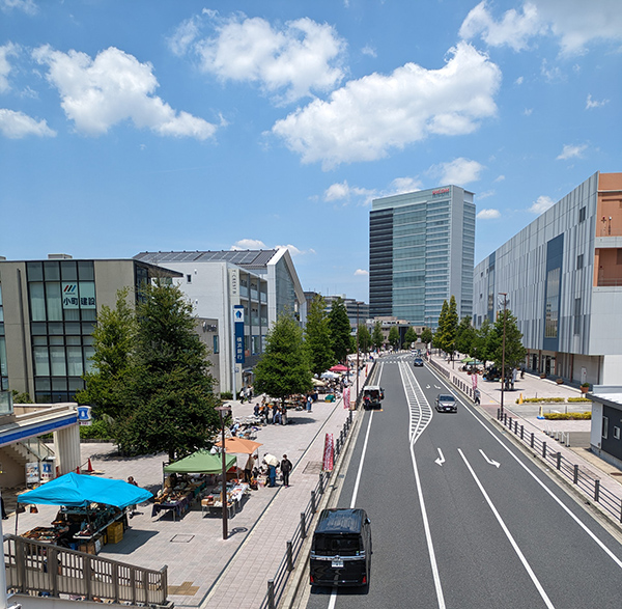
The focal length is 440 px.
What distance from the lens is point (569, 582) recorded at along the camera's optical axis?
37.5 ft

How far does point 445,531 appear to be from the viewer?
1437 centimetres

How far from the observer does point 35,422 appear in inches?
713

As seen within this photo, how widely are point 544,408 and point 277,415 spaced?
23.6 m

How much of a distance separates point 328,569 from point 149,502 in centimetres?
972

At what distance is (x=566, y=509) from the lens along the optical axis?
16297 millimetres

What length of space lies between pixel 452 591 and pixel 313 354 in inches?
1717

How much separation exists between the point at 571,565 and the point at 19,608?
43.7 ft

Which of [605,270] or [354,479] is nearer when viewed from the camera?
[354,479]

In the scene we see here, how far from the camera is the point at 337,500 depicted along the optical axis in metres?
17.3

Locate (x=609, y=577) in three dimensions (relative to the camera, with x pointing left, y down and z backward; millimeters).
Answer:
(-7971, 7292, -11656)

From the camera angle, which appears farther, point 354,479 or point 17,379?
point 17,379

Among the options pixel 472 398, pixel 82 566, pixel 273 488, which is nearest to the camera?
pixel 82 566

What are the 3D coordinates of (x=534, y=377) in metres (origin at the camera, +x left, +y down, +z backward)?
(-33.38, 10.84, -65.12)

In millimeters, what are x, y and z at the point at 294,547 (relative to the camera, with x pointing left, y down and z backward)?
(476, 7192, -12922)

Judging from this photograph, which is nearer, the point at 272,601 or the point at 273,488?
the point at 272,601

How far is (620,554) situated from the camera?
12.9 meters

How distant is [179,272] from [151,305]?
24.4 metres

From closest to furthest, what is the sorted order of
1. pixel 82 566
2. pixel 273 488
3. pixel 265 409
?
pixel 82 566 → pixel 273 488 → pixel 265 409

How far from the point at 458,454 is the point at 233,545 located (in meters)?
14.7

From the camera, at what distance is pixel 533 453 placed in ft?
77.9

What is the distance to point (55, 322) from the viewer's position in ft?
96.4

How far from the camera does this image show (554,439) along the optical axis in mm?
27594
